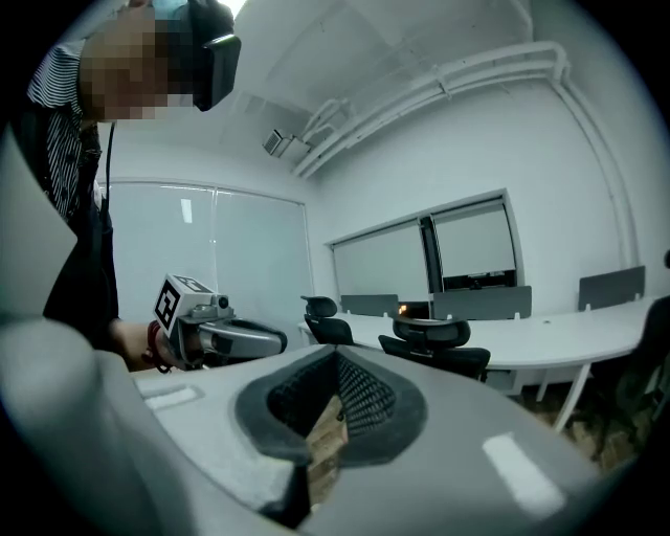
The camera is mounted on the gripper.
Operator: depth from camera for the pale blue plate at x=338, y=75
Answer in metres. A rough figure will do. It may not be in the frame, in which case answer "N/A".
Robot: N/A
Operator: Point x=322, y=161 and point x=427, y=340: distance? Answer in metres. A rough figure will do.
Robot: 2.2
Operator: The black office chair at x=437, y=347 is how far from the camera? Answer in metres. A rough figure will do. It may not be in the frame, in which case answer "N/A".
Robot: 0.5
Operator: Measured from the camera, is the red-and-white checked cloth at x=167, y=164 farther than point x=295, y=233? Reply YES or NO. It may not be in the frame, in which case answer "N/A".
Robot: N/A
